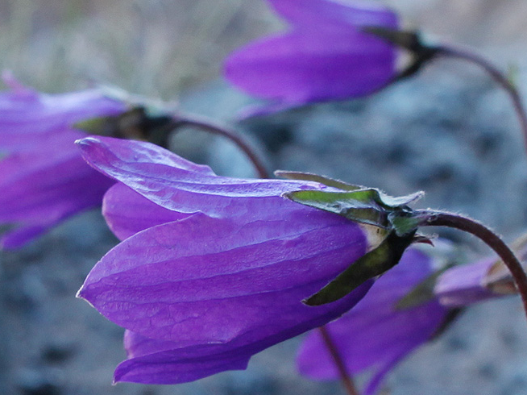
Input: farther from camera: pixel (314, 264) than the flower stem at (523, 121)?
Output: no
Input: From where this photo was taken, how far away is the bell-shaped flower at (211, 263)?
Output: Roughly 3.9 inches.
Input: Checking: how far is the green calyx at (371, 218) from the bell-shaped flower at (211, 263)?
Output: Approximately 0.6 inches.
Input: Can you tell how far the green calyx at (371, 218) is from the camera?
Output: The green calyx at (371, 218) sits about 4.1 inches away.
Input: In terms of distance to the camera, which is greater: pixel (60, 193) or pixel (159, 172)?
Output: Pixel (60, 193) is deeper.
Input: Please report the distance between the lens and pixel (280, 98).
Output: I'd say 6.0 inches.
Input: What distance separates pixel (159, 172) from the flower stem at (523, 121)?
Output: I get 2.6 inches.
